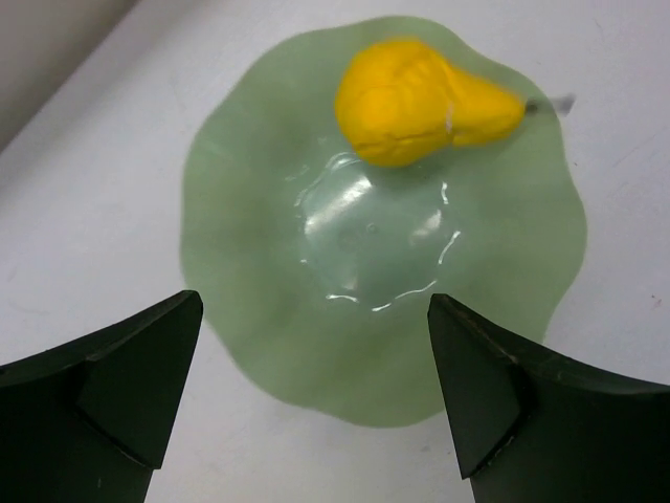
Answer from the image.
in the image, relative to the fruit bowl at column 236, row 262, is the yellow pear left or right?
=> Right
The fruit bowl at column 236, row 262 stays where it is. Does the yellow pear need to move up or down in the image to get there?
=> Down
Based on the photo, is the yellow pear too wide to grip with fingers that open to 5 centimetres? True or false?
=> True
